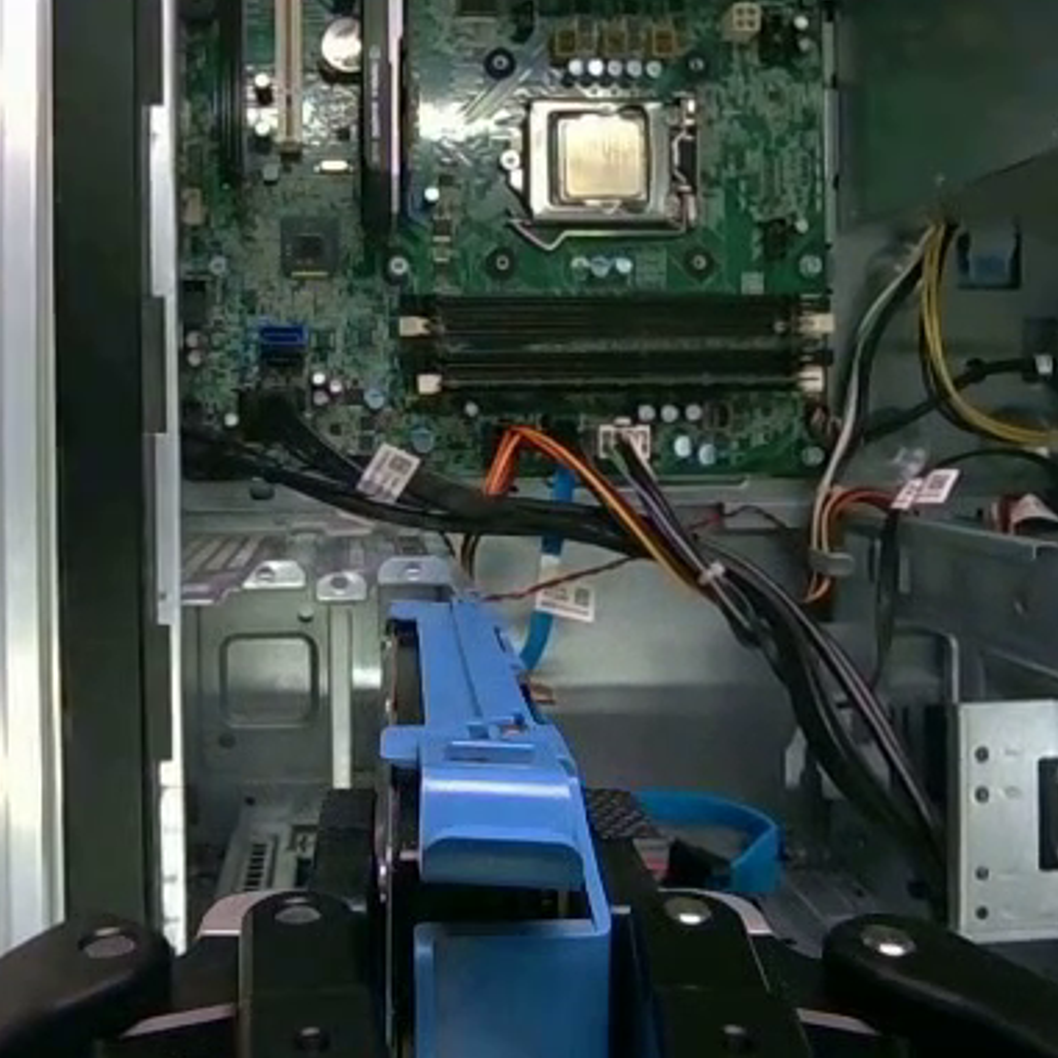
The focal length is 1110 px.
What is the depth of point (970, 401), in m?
0.431
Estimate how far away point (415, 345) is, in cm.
40.2
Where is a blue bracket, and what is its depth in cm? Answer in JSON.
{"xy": [515, 992], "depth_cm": 10.7}
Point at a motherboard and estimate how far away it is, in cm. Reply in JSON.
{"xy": [504, 179], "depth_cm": 41.3}
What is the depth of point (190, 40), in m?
0.405
